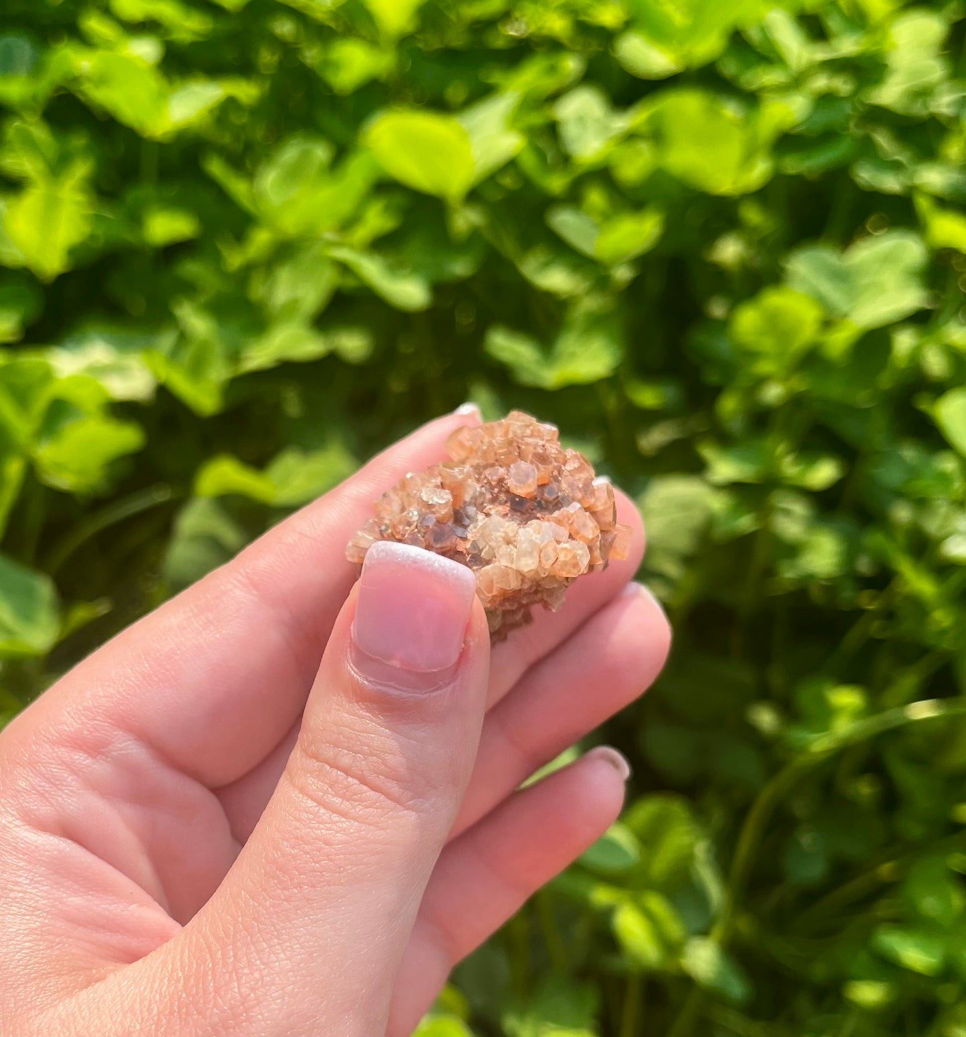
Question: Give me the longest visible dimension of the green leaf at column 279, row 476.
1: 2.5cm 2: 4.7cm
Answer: 2

